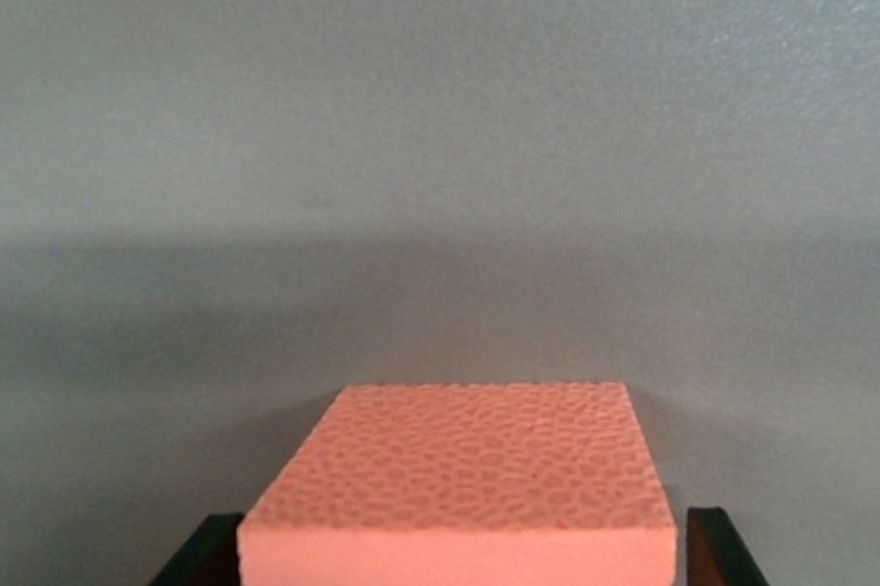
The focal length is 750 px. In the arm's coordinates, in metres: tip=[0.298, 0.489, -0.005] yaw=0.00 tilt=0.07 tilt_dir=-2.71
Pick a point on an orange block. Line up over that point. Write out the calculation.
Orange block: at (460, 556)
Going straight down, the gripper lands at: (468, 523)
Error right in the image ~ 0.006 m
Error up in the image ~ 0.027 m, after correcting for the viewing angle (in raw pixels, the point is below the landing spot)
Image right, in the arm's axes = (cos(yaw), sin(yaw)) = (cos(0.00), sin(0.00)) = (1.000, 0.000)
Image up, in the arm's axes = (-sin(yaw), cos(yaw)) = (0.000, 1.000)
Move = error right * image right + error up * image up = 0.006 * (1.000, 0.000) + 0.027 * (0.000, 1.000) = (0.006, 0.027) m
New position = tip + move = (0.298, 0.489) + (0.006, 0.027) = (0.304, 0.516) m
Distance to move = sqrt(0.006**2 + 0.027**2) = 0.028 m
Lined up to begin with (within 0.02 m)? 0.028 >= 0.02, so no
